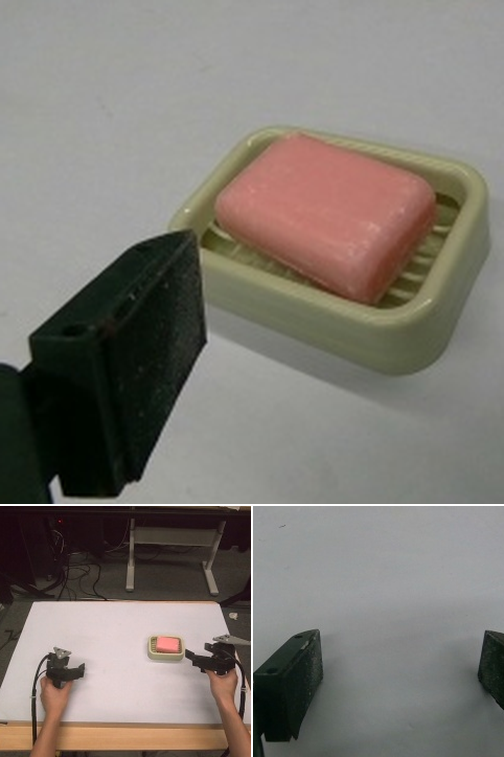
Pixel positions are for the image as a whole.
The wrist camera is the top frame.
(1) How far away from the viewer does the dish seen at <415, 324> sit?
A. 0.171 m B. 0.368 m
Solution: A
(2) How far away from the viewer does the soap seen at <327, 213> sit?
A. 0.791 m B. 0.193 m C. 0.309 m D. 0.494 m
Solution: B
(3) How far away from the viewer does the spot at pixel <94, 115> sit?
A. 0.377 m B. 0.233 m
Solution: A
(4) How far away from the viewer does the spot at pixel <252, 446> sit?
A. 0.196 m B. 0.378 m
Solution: A
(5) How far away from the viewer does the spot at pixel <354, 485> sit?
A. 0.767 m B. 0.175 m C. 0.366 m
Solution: B
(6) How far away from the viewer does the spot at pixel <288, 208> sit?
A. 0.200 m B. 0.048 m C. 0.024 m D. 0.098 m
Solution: A
